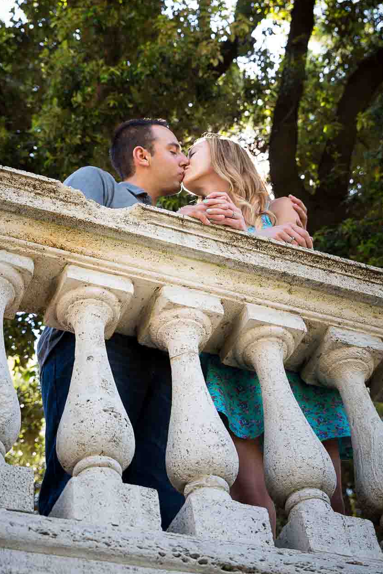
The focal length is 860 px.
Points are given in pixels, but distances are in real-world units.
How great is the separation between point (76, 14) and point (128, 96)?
3.30 ft

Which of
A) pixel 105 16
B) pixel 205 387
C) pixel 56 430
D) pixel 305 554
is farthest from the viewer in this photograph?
pixel 105 16

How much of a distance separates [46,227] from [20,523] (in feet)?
3.93

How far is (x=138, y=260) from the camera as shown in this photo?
301 centimetres

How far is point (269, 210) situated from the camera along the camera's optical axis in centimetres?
445

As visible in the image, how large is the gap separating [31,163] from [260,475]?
5.55 metres

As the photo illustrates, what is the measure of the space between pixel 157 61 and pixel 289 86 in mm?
1700

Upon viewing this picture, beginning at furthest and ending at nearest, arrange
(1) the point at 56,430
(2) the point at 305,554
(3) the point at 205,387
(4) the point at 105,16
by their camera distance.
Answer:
(4) the point at 105,16, (1) the point at 56,430, (3) the point at 205,387, (2) the point at 305,554

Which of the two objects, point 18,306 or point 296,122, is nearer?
point 18,306

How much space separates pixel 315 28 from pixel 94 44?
375cm

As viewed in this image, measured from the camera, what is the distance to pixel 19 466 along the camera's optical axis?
223 centimetres

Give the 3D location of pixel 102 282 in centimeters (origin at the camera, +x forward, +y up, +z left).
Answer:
(290, 1, 30)

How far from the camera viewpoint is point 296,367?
3.38 meters

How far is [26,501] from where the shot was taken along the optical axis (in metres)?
2.13

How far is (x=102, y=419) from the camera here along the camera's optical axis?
7.91ft

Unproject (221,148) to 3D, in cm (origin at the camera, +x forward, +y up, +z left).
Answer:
(433, 71, -15)

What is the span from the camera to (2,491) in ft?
6.97

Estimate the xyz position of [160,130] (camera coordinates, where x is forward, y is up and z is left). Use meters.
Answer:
(4.89, 0.91, 0.18)

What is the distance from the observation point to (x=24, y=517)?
6.60 ft

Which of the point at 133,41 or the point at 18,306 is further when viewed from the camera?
the point at 133,41

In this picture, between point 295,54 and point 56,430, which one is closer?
point 56,430

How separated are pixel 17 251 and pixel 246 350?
2.92 feet

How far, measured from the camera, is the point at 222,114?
8.79m
